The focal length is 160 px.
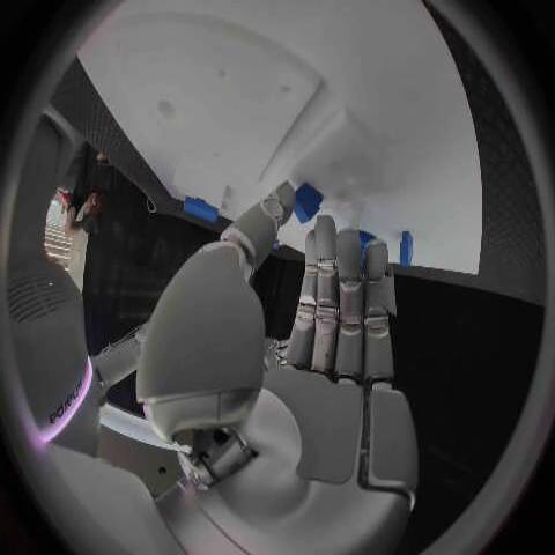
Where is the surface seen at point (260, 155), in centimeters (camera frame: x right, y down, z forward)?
(-1.4, -7.0, 9.9)

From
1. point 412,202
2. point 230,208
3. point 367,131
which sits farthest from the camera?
point 230,208

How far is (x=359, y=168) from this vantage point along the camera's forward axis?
0.263 ft

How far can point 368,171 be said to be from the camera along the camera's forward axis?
7.9cm

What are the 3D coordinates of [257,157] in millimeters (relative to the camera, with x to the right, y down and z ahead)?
(-17, -71, 103)

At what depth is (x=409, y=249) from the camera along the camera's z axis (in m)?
0.118

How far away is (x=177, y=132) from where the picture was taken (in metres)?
0.090

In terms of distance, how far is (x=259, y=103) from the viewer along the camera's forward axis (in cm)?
6.0

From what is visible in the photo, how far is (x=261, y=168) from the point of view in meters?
0.113

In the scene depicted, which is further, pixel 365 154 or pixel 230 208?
pixel 230 208

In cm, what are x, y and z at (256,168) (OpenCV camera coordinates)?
(-1.9, -7.2, 11.6)

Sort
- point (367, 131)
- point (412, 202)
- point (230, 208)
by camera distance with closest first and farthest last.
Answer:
point (367, 131), point (412, 202), point (230, 208)

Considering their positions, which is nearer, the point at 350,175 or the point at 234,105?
the point at 234,105

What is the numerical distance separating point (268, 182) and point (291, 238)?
14.6 cm

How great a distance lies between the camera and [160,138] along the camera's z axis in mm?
97

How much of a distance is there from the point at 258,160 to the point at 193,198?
164 millimetres

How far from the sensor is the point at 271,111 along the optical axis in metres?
0.063

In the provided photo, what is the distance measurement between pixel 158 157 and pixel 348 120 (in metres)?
0.205

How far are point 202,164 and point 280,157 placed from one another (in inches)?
3.26

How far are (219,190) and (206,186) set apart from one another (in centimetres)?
1.9

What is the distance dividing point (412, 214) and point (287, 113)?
0.113 metres

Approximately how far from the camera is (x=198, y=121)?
0.254 feet

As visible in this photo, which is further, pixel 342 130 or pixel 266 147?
pixel 266 147
